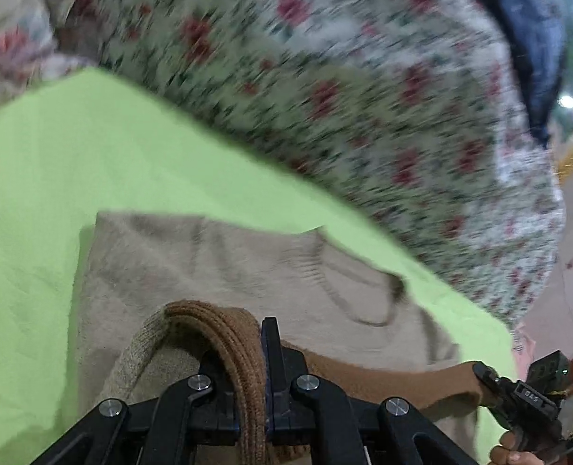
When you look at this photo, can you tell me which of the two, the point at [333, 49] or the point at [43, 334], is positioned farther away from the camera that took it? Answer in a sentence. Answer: My answer is the point at [333, 49].
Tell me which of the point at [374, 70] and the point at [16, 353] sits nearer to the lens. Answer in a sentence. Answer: The point at [16, 353] sits closer.
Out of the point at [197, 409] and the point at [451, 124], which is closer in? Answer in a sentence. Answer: The point at [197, 409] sits closer.
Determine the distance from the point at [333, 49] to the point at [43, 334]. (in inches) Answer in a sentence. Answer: It's about 12.1 in.
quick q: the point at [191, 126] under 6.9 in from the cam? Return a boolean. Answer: false
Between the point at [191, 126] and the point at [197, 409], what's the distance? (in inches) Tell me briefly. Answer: Approximately 10.2 in.
